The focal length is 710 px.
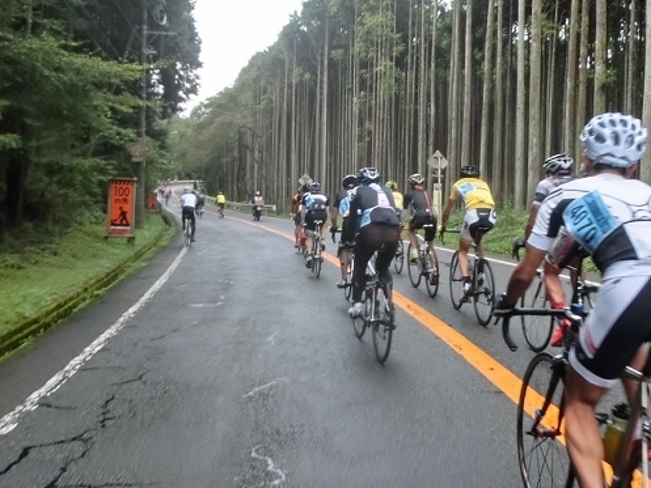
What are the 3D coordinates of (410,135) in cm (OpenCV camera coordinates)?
(506, -645, 4148)

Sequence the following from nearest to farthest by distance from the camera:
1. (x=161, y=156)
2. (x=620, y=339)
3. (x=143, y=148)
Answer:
1. (x=620, y=339)
2. (x=143, y=148)
3. (x=161, y=156)

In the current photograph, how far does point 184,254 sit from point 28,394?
13990 millimetres

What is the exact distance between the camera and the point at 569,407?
2801 mm

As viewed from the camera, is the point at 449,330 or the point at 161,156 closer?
the point at 449,330

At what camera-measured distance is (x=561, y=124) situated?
33527 millimetres

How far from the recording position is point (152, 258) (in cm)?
1939

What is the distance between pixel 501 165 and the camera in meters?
29.7

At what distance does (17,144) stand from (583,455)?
39.8ft

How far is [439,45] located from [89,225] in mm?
22550

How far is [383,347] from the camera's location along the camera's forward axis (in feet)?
21.9

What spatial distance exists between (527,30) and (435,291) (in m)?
23.6

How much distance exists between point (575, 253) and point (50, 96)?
12482 mm

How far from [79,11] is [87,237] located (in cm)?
652

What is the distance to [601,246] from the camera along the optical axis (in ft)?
8.58

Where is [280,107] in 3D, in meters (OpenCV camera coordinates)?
(-4.33, -13.44, 69.75)

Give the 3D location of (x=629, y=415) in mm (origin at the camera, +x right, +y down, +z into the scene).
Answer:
(1159, 654, 2650)

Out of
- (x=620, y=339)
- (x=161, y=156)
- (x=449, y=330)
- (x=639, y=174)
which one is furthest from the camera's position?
(x=161, y=156)

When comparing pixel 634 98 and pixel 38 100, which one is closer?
pixel 38 100

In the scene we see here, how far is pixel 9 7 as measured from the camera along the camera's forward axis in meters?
12.2

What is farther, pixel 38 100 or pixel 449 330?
pixel 38 100

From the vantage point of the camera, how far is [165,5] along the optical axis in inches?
1150

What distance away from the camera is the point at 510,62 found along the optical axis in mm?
31581
